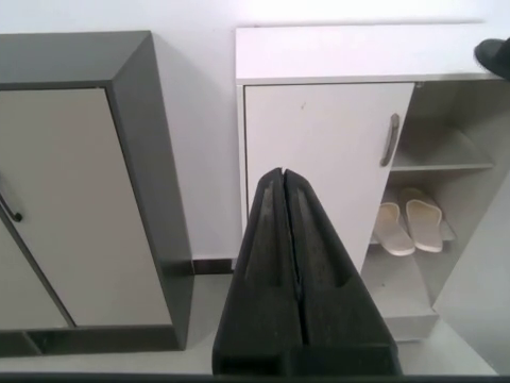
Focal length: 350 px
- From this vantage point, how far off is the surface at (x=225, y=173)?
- 36.7 inches
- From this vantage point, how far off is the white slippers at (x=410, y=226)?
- 32.4 inches
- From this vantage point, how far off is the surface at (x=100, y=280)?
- 29.6 inches
